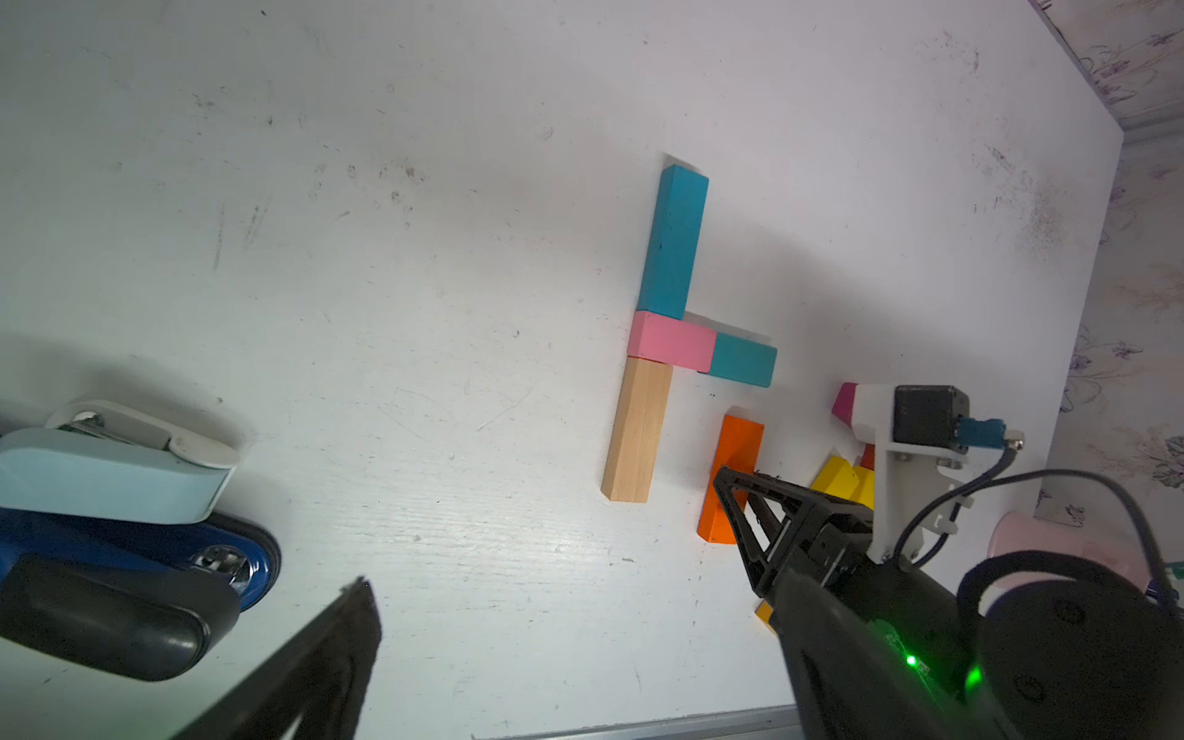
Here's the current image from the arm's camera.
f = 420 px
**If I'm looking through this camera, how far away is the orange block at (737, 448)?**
Around 322 millimeters

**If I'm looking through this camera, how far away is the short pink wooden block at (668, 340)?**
Around 275 millimeters

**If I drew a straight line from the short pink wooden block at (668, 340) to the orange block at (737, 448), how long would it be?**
Around 109 millimeters

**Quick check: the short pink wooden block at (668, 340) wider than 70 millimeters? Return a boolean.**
False

